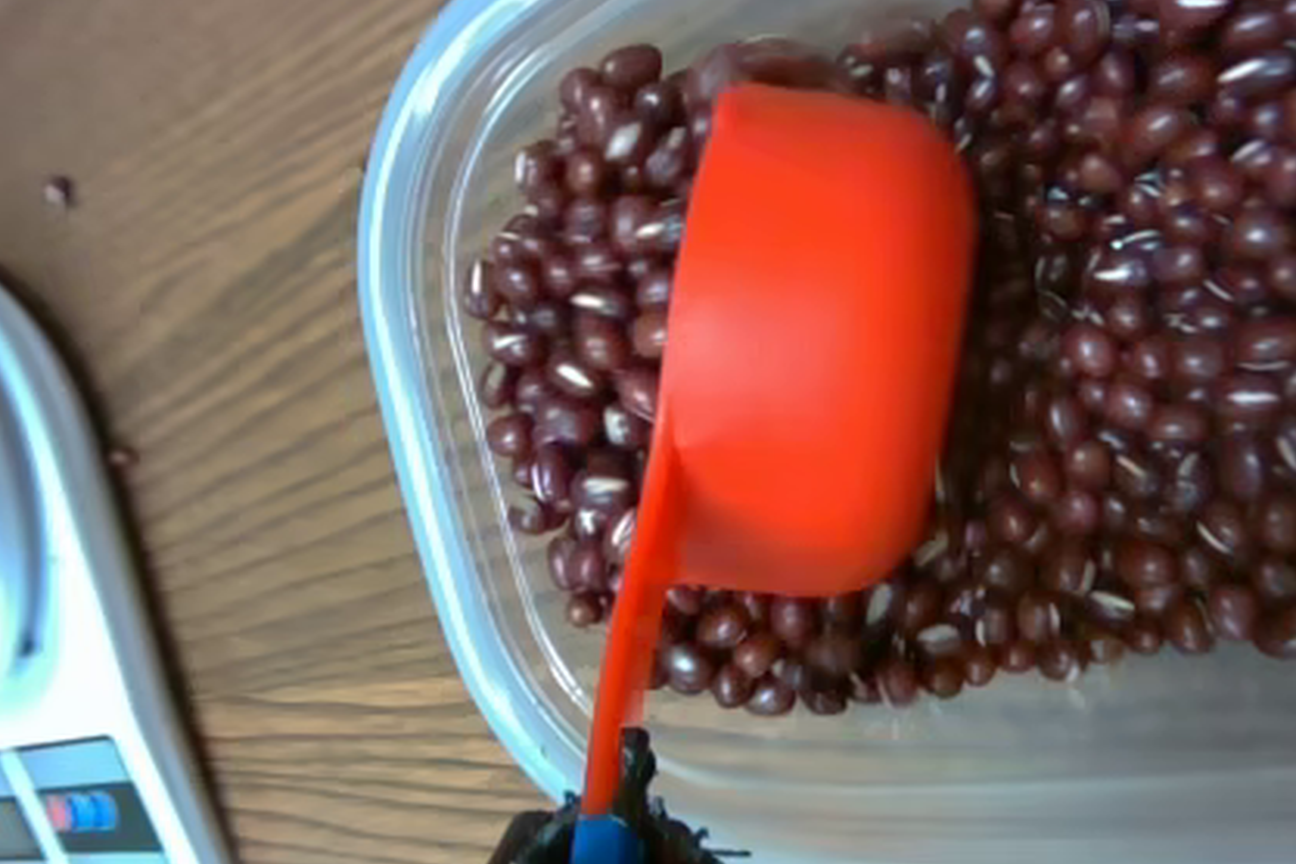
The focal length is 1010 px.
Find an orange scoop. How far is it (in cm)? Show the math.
Position in the image: (818, 287)
Endpoints: (653, 443), (931, 495)
Span in the image = √((931 − 653)² + (495 − 443)²) = 283 px
True span ≈ 3.1 cm
Depth = focal length × true span / span in the image = 1010 × 3.1 / 283 = 11.1 cm
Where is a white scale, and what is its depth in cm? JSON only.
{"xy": [48, 753], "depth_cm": 31.3}
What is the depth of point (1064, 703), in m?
0.169
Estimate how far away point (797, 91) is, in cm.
11.3
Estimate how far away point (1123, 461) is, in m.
0.120
